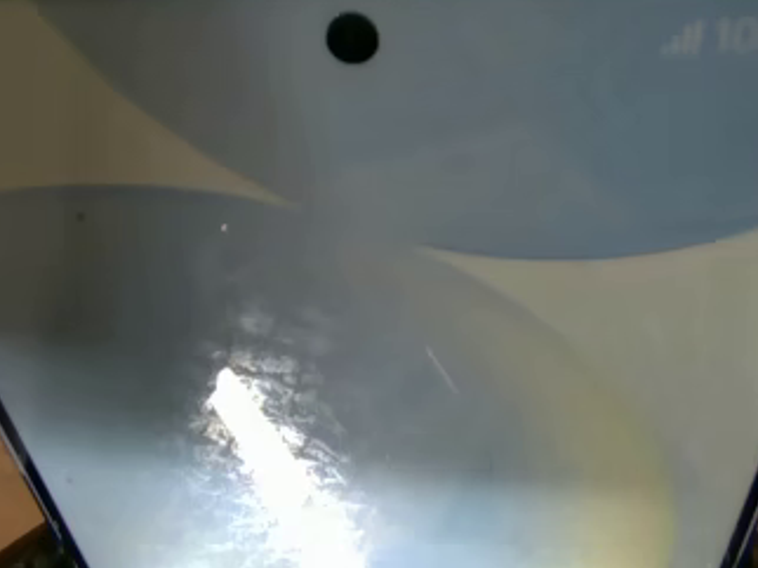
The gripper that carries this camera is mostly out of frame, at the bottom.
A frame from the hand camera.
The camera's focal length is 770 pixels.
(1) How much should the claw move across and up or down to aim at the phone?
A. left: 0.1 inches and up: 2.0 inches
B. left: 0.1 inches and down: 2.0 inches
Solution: A.
